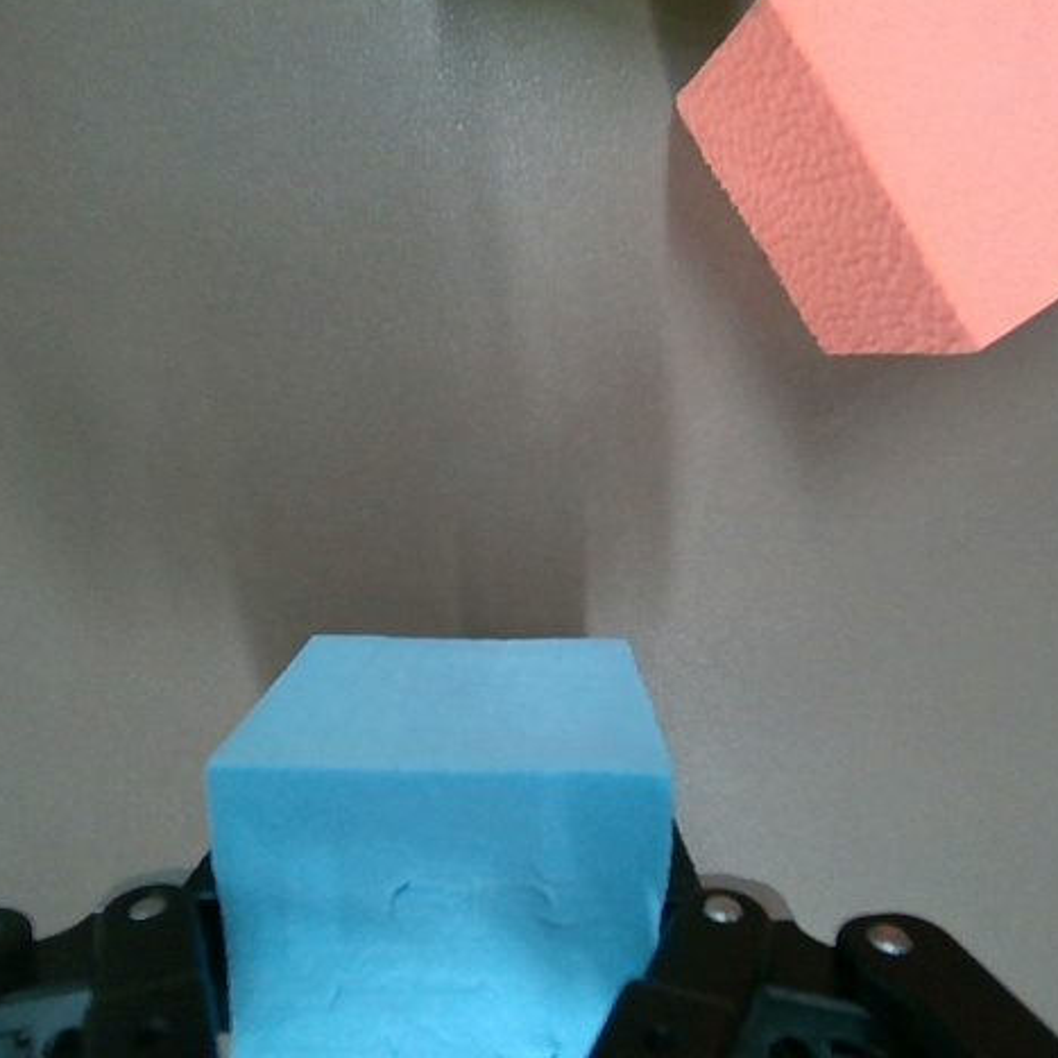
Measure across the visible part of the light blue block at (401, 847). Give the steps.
Physical size ≈ 5.7 cm
Edges: (214, 847), (669, 847)
Size in pixels = 669 − 214 = 455 px
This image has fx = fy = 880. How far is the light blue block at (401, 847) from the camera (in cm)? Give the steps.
Distance = focal length × physical size / size in pixels = 880 × 5.7 / 455 = 11.0 cm
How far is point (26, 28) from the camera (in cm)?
16.8
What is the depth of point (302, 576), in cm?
18.9
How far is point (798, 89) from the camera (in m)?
0.127
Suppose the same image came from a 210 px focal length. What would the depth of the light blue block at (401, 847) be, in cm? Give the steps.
Distance = focal length × physical size / size in pixels = 210 × 5.7 / 455 = 2.6 cm
